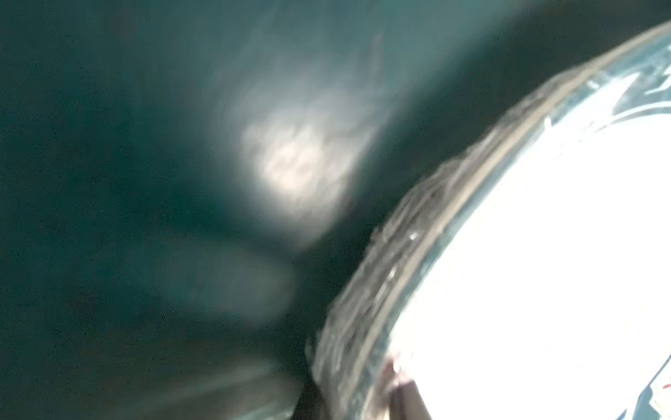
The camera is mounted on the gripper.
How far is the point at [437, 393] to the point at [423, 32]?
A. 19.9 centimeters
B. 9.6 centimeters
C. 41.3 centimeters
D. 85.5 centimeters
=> B. 9.6 centimeters
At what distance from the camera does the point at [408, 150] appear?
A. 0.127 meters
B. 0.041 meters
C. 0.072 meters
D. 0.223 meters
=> C. 0.072 meters
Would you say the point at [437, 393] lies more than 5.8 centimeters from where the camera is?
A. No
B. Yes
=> B. Yes
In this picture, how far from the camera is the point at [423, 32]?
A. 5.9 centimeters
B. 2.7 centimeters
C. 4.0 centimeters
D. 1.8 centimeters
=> A. 5.9 centimeters
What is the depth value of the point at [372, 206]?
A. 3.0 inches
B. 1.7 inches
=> A. 3.0 inches
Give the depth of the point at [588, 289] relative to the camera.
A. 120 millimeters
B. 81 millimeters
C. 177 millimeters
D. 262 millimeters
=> A. 120 millimeters
